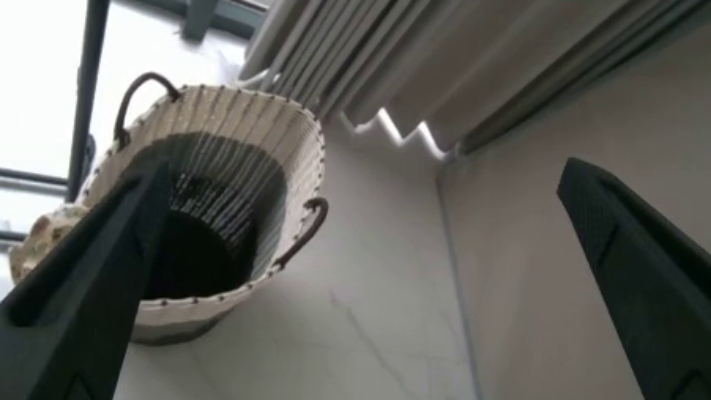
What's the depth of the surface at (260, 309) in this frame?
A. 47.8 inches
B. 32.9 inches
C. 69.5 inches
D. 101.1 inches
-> A. 47.8 inches
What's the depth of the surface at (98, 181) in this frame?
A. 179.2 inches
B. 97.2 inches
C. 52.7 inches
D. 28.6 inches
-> D. 28.6 inches
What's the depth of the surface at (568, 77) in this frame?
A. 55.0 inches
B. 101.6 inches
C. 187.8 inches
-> A. 55.0 inches
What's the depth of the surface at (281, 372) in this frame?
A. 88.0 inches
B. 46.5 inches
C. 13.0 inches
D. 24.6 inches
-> B. 46.5 inches
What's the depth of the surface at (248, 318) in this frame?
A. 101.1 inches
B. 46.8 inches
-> B. 46.8 inches
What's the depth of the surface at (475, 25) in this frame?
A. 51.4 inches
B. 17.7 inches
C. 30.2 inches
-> A. 51.4 inches
